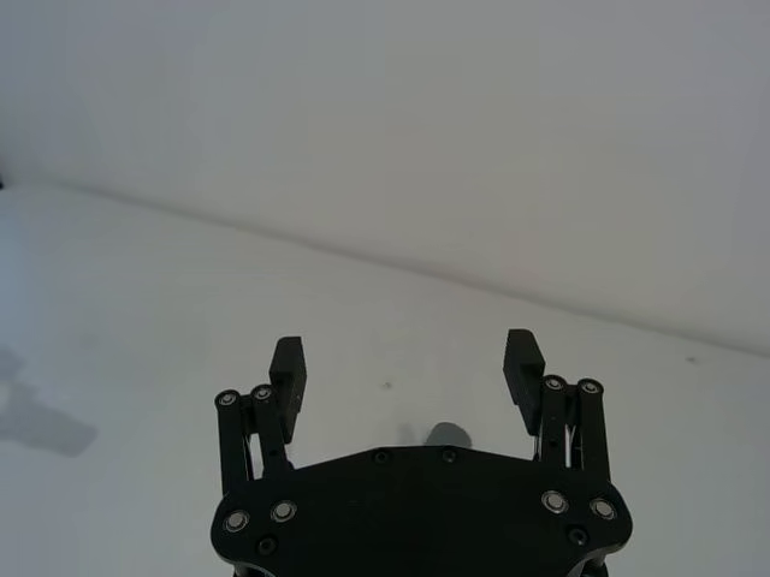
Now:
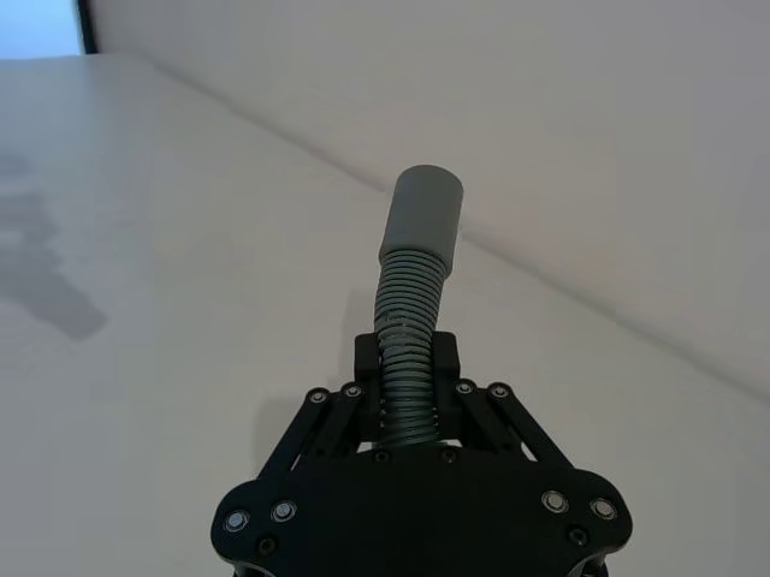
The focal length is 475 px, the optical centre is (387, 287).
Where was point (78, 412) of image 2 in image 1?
[99, 519]
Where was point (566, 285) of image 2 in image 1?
[490, 292]
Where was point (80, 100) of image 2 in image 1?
[3, 237]
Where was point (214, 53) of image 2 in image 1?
[125, 164]
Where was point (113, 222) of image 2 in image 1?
[76, 343]
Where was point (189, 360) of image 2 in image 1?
[186, 444]
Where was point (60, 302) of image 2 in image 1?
[48, 428]
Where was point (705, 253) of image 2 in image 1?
[586, 238]
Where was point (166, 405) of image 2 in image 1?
[178, 489]
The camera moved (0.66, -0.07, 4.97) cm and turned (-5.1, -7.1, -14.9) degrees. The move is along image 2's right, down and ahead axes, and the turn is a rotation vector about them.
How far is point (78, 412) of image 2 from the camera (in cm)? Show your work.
Match in image 1: (99, 519)
Lens distortion: small
Without the rotation = (99, 519) rotated by (5.1, 7.1, 14.9) degrees = (142, 390)
Parallax in x = 142 − 78 = 64 px
Pixels from centre = 142 − 387 = -245 px
Depth = (focal length × move right − pixels from centre × move ahead) ÷ parallax = (475 × 0.66 − (-245) × 4.97) ÷ 64 = (313.5 − (-1217.65)) ÷ 64 = 1531.15 ÷ 64 = 23.9 cm
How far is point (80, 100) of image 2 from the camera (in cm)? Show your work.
Match in image 1: (3, 237)
Lens distortion: small
Without the rotation = (3, 237) rotated by (5.1, 7.1, 14.9) degrees = (113, 116)
Parallax in x = 113 − 80 = 33 px
Pixels from centre = 113 − 387 = -274 px
Depth = (focal length × move right − pixels from centre × move ahead) ÷ parallax = (475 × 0.66 − (-274) × 4.97) ÷ 33 = (313.5 − (-1361.78)) ÷ 33 = 1675.28 ÷ 33 = 50.8 cm
